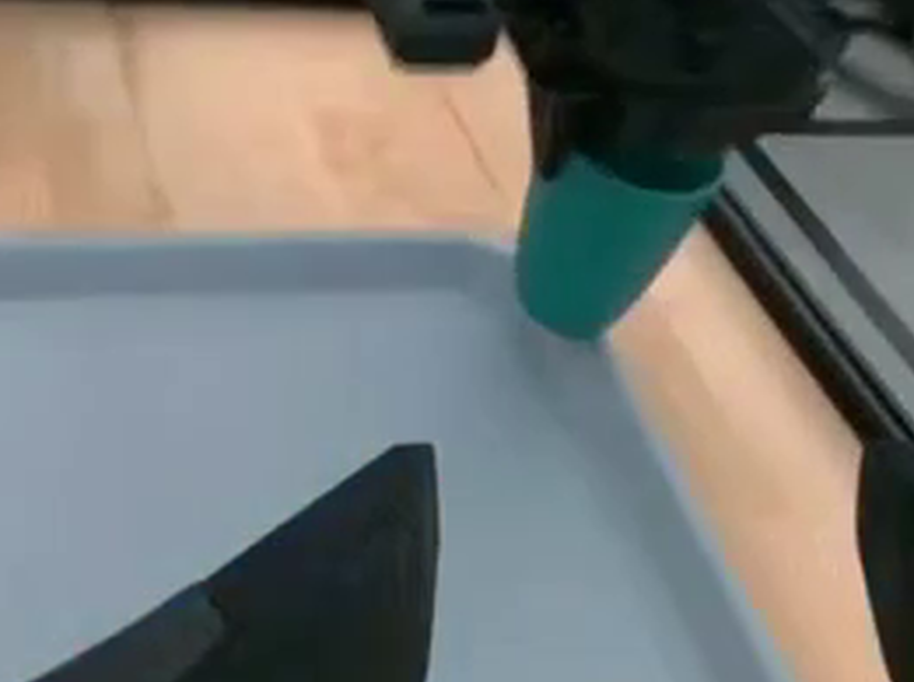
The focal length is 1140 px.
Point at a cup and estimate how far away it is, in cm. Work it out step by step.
Location: (611, 215)
Opposite edges: (546, 175), (663, 264)
Apparent size = √((663 − 546)² + (264 − 175)²) = 147 px
True size ≈ 6.1 cm
Depth = focal length × true size / apparent size = 1140 × 6.1 / 147 = 47.3 cm
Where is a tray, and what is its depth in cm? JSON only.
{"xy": [12, 424], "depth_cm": 43.1}
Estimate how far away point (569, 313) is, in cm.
49.0
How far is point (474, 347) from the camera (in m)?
0.533
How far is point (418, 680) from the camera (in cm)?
9.7
